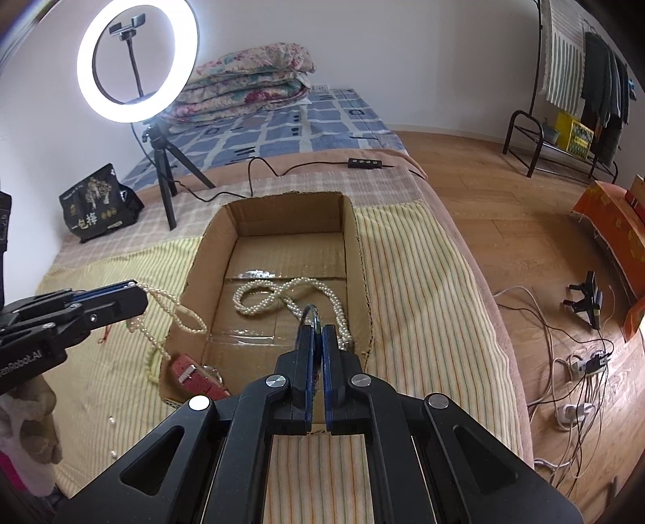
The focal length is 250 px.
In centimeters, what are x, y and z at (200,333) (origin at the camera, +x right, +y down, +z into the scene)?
(-12.3, 7.0, 23.5)

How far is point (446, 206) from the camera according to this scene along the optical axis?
880mm

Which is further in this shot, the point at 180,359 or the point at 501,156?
the point at 501,156

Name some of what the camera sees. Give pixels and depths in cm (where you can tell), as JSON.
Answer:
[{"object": "red watch", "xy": [193, 377], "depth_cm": 16.5}, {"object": "thin dark ring bangle", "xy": [308, 315]}, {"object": "open cardboard box", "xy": [355, 241], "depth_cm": 24.9}, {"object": "tripod", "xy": [159, 144], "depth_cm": 34.1}, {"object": "black bag", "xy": [96, 210]}, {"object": "thick pearl rope", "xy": [278, 296]}]

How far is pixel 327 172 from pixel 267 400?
1.467ft

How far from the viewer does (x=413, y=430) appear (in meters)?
0.062

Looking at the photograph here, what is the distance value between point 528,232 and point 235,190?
3.582 ft

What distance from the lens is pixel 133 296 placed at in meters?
0.116

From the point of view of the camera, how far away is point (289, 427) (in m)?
0.066

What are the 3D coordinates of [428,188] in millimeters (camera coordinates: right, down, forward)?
(213, -152, 426)

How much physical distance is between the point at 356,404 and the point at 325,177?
0.428 m

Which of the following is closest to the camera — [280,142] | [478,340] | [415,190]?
[478,340]

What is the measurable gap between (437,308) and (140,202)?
622 mm

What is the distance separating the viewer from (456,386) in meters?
0.194

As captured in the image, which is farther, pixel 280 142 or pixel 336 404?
pixel 280 142

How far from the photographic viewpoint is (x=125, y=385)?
0.214 m

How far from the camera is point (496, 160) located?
1159mm

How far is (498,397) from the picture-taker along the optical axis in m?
0.176
